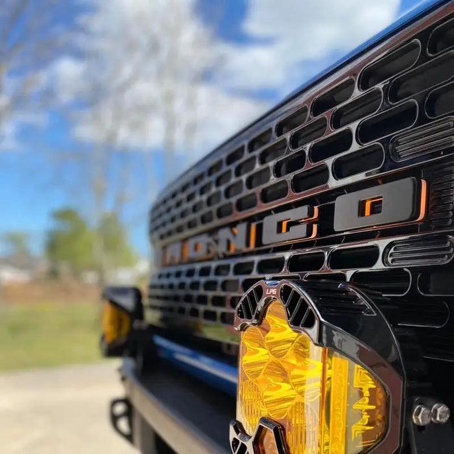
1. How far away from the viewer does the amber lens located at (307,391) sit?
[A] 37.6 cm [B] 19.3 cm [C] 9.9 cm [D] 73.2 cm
D
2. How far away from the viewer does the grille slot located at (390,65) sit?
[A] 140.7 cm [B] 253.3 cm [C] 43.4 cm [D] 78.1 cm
D
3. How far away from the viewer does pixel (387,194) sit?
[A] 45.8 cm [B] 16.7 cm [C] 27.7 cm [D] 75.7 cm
D
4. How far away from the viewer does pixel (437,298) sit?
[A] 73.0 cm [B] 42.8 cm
A
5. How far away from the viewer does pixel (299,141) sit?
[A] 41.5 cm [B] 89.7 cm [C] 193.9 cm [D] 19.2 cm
B
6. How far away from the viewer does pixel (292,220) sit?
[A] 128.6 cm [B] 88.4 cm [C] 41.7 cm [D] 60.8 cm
B
